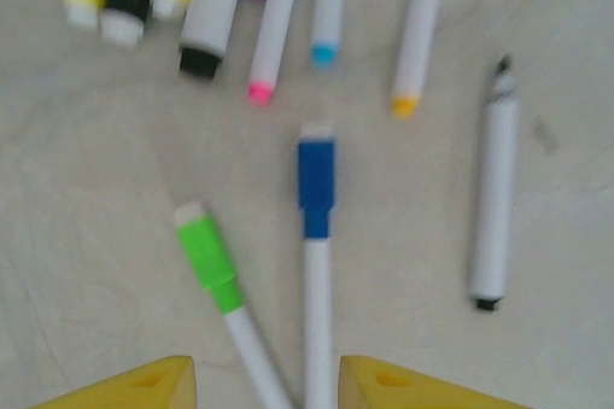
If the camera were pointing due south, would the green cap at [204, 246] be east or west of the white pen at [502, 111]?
East

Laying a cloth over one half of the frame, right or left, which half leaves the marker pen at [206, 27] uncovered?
Right

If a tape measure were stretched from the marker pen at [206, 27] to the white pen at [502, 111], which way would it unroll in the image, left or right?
Right

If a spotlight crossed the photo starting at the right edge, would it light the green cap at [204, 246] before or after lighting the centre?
After

